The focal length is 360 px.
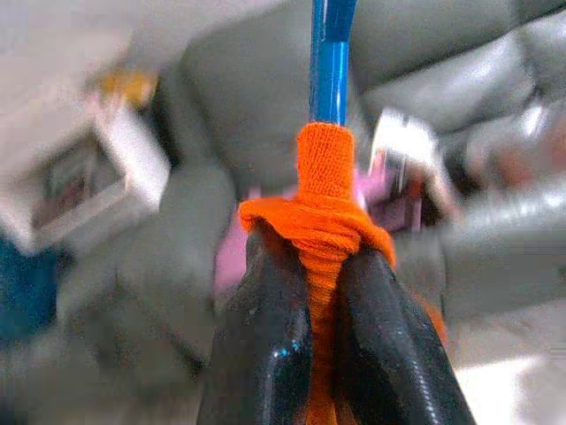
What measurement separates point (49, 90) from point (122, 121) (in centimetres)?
24.0

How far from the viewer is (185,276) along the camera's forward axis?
2.854 ft

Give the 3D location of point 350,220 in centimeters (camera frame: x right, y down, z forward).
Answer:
(1.4, 0.2, 7.5)

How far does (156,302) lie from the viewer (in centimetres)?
90.9

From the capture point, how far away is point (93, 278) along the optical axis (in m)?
0.908

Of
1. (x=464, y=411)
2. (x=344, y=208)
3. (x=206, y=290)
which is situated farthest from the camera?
(x=206, y=290)

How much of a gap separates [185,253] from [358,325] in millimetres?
874

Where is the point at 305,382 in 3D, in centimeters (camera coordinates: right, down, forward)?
(0.3, 2.8, 5.9)

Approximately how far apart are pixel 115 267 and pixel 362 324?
956 millimetres

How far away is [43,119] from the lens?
909mm

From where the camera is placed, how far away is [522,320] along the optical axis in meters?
1.005

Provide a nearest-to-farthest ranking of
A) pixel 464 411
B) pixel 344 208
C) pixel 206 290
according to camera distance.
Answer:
pixel 464 411 < pixel 344 208 < pixel 206 290

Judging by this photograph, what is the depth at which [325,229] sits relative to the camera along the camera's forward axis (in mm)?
75

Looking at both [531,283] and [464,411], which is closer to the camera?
[464,411]

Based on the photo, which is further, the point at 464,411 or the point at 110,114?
the point at 110,114

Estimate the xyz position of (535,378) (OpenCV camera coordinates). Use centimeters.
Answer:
(62.4, 41.9, 89.1)

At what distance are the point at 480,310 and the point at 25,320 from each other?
3.996 ft

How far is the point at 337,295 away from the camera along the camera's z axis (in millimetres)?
72

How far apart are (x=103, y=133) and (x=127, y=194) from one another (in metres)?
0.171

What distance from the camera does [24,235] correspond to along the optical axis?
3.111ft

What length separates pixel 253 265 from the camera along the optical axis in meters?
0.074

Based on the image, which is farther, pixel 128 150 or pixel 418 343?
pixel 128 150

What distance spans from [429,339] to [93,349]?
1.111 m
